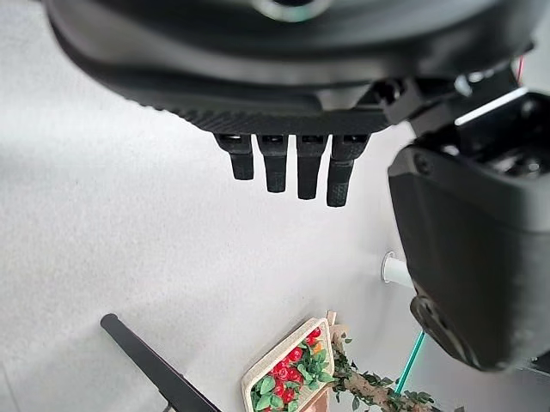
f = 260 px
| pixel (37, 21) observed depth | 402 mm |
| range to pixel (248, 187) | 788 mm |
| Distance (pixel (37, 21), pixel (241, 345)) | 879 mm |
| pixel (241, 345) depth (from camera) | 834 mm |
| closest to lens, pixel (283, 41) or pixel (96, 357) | pixel (283, 41) |
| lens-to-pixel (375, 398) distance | 1063 mm |
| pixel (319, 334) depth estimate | 1075 mm |
